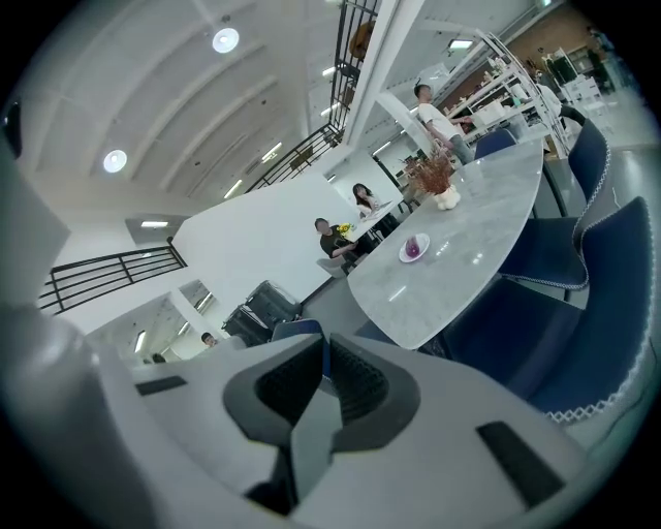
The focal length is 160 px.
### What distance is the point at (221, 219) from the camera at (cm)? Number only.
336.7

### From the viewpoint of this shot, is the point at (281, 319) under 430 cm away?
yep

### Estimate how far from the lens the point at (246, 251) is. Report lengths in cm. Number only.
350.7

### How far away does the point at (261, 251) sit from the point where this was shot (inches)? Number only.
139.4

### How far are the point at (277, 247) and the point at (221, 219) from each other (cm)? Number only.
164.2

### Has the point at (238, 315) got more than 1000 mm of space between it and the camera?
yep

